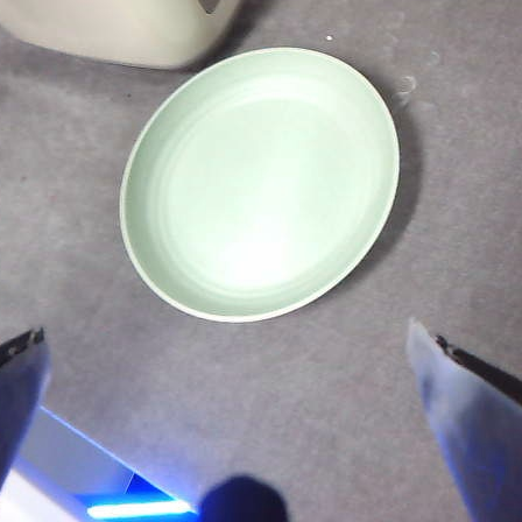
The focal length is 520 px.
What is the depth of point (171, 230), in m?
0.382
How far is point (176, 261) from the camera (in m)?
0.372
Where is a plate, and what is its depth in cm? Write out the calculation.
Pixel: (260, 185)
Edges: (134, 268), (384, 102)
Size in the image = √((384 − 134)² + (268 − 102)²) = 300 px
Physical size ≈ 19.7 cm
Depth = focal length × physical size / size in the image = 520 × 19.7 / 300 = 34.1 cm
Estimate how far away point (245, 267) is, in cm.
35.3
